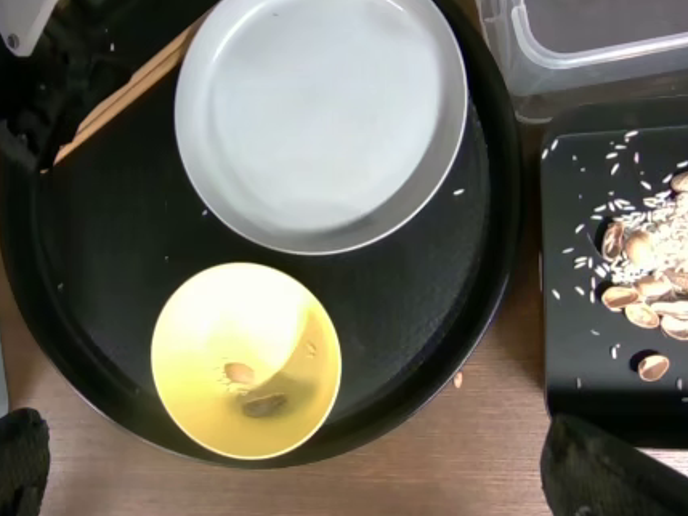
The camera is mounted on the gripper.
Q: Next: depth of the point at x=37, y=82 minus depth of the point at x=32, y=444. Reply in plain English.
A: The additional distance from the camera to the point at x=37, y=82, beyond the point at x=32, y=444, is 160 millimeters.
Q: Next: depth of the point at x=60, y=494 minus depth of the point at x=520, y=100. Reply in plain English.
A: The additional distance from the camera to the point at x=60, y=494, beyond the point at x=520, y=100, is 64 millimeters.
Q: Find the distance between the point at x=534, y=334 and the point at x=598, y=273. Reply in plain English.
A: distance from the point at x=534, y=334 to the point at x=598, y=273 is roughly 53 millimeters
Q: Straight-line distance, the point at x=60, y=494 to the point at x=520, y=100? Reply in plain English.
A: A string stretched from the point at x=60, y=494 to the point at x=520, y=100 would measure 438 millimeters.
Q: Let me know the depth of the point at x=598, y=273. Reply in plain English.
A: The point at x=598, y=273 has a depth from the camera of 333 millimeters.
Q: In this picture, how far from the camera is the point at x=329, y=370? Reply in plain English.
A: Looking through the camera, the point at x=329, y=370 is about 319 millimeters away.
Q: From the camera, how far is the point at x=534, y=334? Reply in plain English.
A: The distance from the camera to the point at x=534, y=334 is 343 millimeters.
